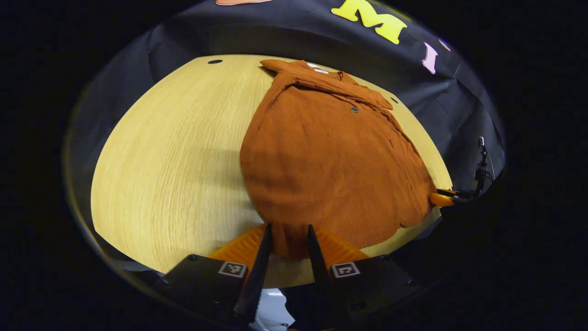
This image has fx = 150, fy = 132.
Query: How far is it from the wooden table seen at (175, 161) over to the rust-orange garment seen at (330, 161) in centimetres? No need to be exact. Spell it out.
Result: twenty centimetres
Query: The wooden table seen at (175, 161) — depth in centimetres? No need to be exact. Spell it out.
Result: thirteen centimetres
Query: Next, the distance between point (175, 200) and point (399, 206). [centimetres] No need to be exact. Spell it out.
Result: thirty centimetres
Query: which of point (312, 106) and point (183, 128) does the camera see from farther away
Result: point (312, 106)
